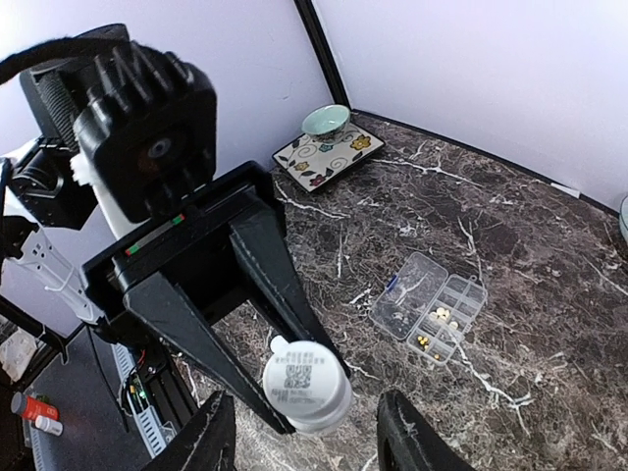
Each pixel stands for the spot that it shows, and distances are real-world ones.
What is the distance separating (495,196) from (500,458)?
427 millimetres

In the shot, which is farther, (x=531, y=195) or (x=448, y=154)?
(x=448, y=154)

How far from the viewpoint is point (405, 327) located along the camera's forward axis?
0.457m

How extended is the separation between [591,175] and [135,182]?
66.3cm

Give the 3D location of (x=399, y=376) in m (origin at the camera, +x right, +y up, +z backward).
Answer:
(0.128, -0.188, -0.415)

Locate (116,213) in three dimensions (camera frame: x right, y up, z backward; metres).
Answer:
(-0.080, 0.010, -0.128)

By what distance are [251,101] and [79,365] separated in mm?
755

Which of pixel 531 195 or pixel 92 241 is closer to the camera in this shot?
pixel 531 195

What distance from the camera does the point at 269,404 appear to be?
11.0 centimetres

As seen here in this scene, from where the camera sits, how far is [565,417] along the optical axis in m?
0.288

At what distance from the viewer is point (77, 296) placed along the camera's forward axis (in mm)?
436

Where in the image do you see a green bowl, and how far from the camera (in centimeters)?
(326, 120), 77.5 centimeters

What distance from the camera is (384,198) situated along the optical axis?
0.627 m

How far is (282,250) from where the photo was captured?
137 mm

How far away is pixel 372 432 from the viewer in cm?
37.9

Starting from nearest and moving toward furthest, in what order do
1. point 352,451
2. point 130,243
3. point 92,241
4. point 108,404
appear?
1. point 130,243
2. point 352,451
3. point 108,404
4. point 92,241

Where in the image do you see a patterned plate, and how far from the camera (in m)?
(329, 158), 0.750 m

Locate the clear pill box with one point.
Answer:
(431, 307)

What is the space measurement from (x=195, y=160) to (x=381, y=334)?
0.429 m

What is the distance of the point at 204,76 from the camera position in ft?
0.244
